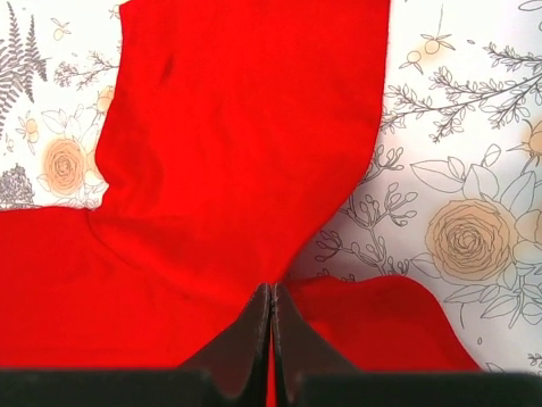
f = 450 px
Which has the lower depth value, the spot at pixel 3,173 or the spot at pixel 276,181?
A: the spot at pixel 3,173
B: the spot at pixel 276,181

B

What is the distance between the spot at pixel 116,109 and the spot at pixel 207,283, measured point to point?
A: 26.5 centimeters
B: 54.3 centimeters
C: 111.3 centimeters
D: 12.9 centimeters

D

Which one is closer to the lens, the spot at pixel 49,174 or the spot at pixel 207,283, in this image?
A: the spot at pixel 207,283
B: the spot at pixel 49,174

A

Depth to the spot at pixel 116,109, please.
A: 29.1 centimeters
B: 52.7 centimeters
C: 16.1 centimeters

A

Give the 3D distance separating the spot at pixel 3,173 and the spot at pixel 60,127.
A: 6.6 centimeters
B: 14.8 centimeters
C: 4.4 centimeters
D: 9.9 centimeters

A

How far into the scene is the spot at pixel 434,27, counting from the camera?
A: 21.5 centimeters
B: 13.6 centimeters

A

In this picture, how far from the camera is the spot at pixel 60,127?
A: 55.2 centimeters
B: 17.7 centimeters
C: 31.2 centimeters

C

